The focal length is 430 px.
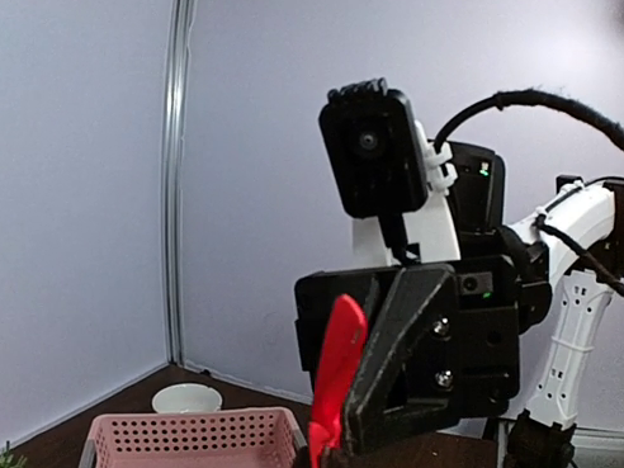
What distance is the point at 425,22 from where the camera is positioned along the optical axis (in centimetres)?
67.1

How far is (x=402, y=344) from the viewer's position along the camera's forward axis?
0.128 metres

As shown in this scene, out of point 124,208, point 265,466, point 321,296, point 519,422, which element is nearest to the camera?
point 321,296

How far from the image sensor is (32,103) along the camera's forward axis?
0.577m

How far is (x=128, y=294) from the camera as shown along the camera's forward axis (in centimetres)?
82.4

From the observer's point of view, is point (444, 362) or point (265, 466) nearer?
point (444, 362)

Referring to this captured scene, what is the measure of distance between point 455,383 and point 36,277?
69.5 cm

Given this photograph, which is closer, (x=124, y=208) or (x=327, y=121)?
(x=327, y=121)

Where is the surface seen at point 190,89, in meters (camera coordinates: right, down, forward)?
(-0.266, -0.319, 0.880)

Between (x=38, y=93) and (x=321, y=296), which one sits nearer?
(x=321, y=296)

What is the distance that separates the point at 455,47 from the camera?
657 millimetres

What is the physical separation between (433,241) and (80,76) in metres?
0.726

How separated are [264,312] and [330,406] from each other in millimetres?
782

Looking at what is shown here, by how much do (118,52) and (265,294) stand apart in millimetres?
572

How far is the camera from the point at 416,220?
0.613 feet

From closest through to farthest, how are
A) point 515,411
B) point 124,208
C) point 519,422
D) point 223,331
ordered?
point 519,422 < point 515,411 < point 124,208 < point 223,331

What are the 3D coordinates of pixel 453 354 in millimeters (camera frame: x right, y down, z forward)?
(55, 47, 156)

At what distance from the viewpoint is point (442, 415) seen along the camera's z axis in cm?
14.5

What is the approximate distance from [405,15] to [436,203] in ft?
2.070

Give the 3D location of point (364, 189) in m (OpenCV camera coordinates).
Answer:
(0.021, -0.018, 0.171)

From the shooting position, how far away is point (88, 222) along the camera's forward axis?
71.7cm

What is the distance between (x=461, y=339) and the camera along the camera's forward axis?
0.161m

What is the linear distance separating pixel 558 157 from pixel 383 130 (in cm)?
59.3
